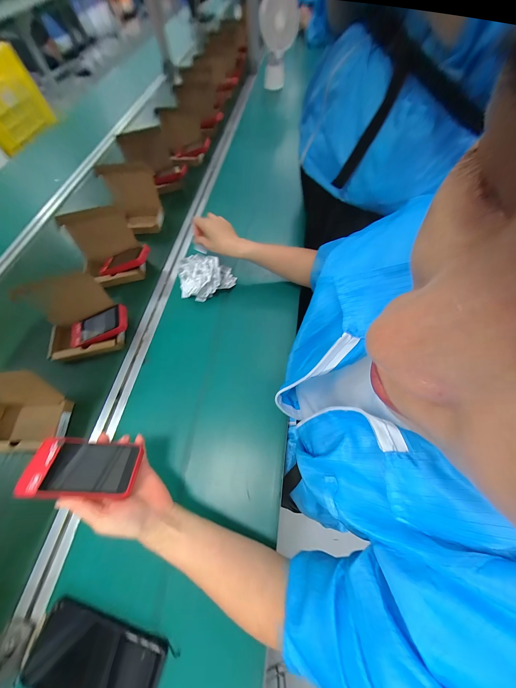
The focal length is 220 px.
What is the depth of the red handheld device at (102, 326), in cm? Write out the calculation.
Endpoints: (70, 342), (127, 315)
Actual size ≈ 13.4 cm
Size in pixels = √((127 - 70)² + (342 - 315)²) = 63 px
Depth = focal length · actual size / size in pixels = 220 · 13.4 / 63 = 46.8 cm
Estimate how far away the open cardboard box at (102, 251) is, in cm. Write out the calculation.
Endpoints: (86, 209), (132, 282)
Actual size ≈ 20.8 cm
Size in pixels = √((132 - 86)² + (282 - 209)²) = 86 px
Depth = focal length · actual size / size in pixels = 220 · 20.8 / 86 = 53.2 cm
